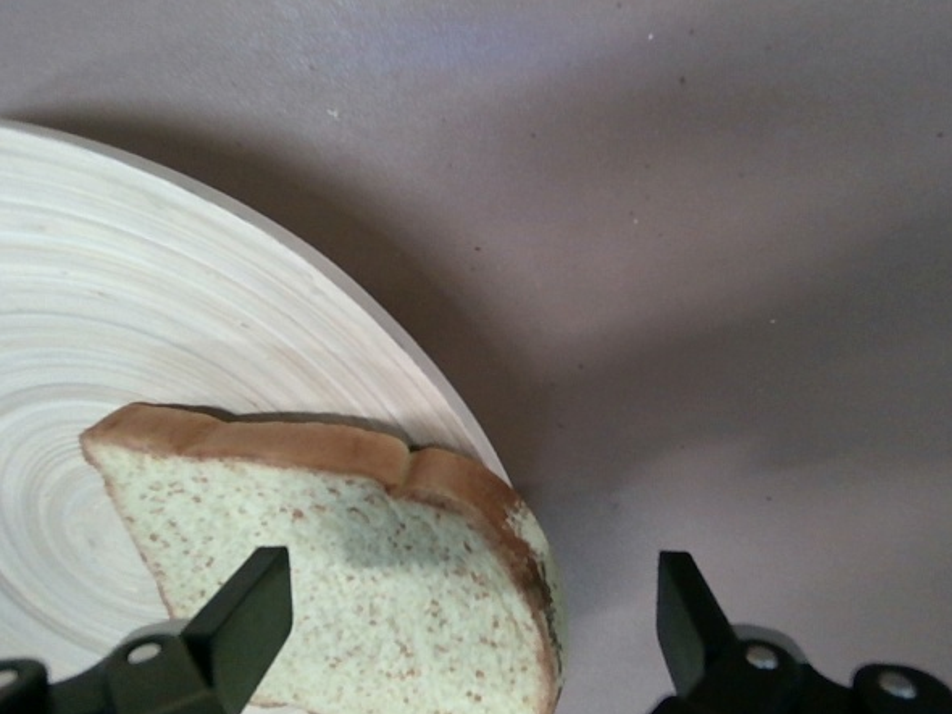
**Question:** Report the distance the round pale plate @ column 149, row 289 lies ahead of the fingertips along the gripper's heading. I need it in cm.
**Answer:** Around 0.8 centimeters

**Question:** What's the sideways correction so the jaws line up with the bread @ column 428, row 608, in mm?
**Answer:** Left by 13 millimeters

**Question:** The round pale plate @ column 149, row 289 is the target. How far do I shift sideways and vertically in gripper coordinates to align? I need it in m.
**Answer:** Left by 0.087 meters; up by 0.072 meters

